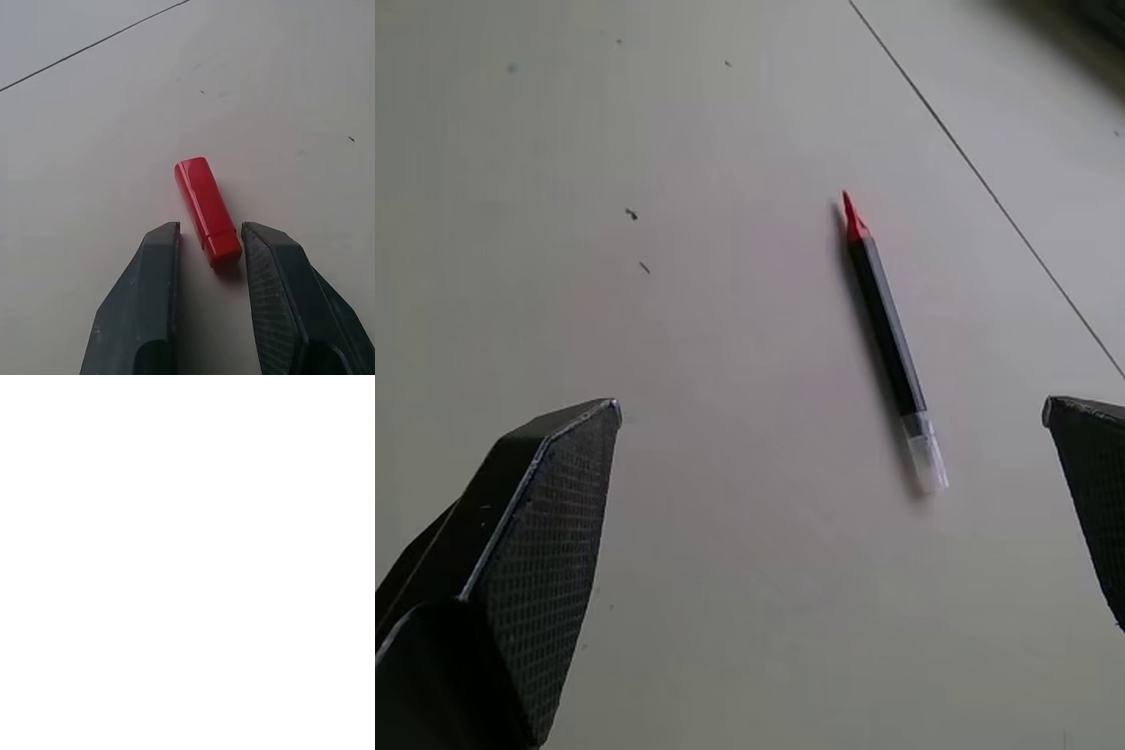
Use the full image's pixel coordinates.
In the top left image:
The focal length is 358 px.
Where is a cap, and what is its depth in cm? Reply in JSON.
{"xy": [206, 210], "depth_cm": 9.9}
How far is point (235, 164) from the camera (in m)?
0.12
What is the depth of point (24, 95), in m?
0.14
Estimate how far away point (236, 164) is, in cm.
11.9
